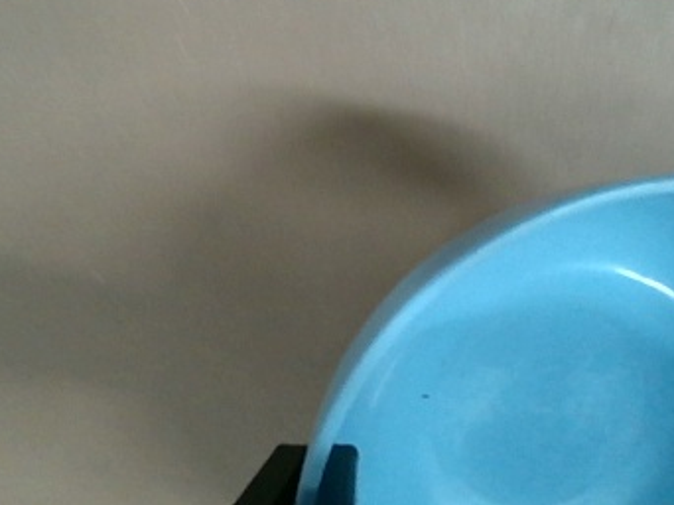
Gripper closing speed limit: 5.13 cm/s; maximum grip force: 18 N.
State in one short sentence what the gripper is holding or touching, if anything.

The gripper has its black fingers at the rim of a blue bowl.

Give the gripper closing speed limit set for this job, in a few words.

5.13 cm/s

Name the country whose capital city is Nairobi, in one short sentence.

Nairobi is the capital of Kenya.

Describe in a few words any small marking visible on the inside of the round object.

A tiny dark speck

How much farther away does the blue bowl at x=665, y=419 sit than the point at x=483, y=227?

4.4 cm

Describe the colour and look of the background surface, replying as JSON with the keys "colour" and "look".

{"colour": "greyish beige", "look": "plain and smooth with soft shadows"}

